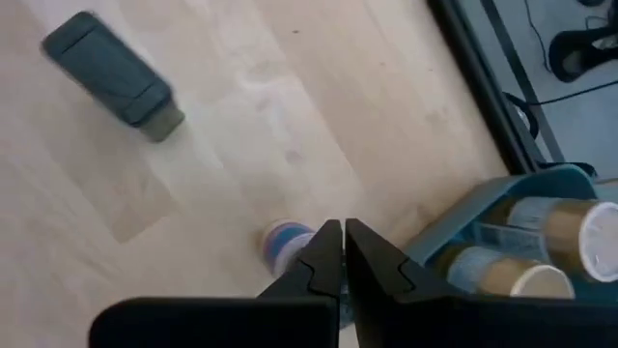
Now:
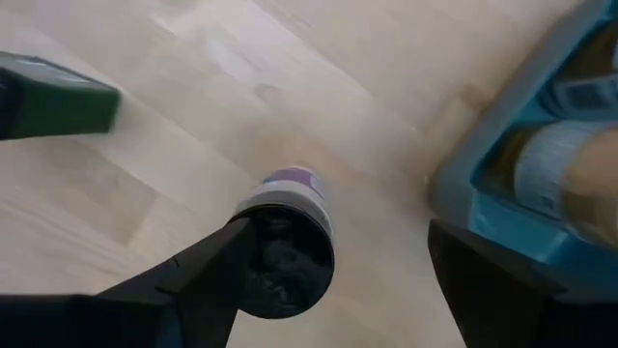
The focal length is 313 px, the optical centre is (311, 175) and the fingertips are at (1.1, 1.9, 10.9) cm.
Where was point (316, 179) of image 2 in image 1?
[308, 234]
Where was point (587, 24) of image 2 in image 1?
[497, 195]
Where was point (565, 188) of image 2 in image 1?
[480, 287]
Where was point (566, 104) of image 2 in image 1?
[478, 238]
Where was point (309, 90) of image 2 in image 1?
[324, 168]
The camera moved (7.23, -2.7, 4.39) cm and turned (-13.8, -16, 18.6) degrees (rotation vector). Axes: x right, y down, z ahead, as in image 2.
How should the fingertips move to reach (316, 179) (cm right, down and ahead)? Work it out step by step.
Match in image 1: (308, 234)
Lens distortion: small
Without the rotation = (308, 234) rotated by (13.8, 16, -18.6) degrees = (403, 143)
Shift in x = 403 − 316 = 87 px
Pixels from centre = 403 − 311 = 92 px
Depth = (focal length × move right − pixels from centre × move ahead) ÷ shift = (313 × 7.23 − 92 × 4.39) ÷ 87 = (2262.99 − 403.88) ÷ 87 = 1859.11 ÷ 87 = 21.4 cm
Right of the camera = (x − centre x) × depth ÷ focal length = (316 − 311) × 21.4 ÷ 313 = 0.3 cm
Down from the camera = (y − centre y) × depth ÷ focal length = (179 − 175) × 21.4 ÷ 313 = 0.3 cm
From the fingertips = (right, down, depth) − fingertips = (0.3, 0.3, 21.4) − (1.1, 1.9, 10.9) = (-0.8, -1.6, 10.5) cm
Would the fingertips close on that exact spot? no
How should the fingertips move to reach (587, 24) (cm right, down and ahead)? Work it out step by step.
Match in image 1: (497, 195)
Lens distortion: small
Without the rotation = (497, 195) rotated by (13.8, 16, -18.6) degrees = (636, 18)
Shift in x = 636 − 587 = 49 px
Pixels from centre = 636 − 311 = 325 px
Depth = (focal length × move right − pixels from centre × move ahead) ÷ shift = (313 × 7.23 − 325 × 4.39) ÷ 49 = (2262.99 − 1426.75) ÷ 49 = 836.24 ÷ 49 = 17.1 cm
Right of the camera ≈ 15.3 cm
Down from the camera ≈ -8.3 cm
From the fingertips = (right, down, depth) − fingertips = (15.3, -8.3, 17.1) − (1.1, 1.9, 10.9) = (14.2, -10.2, 6.2) cm
Would the fingertips close on that exact spot? no
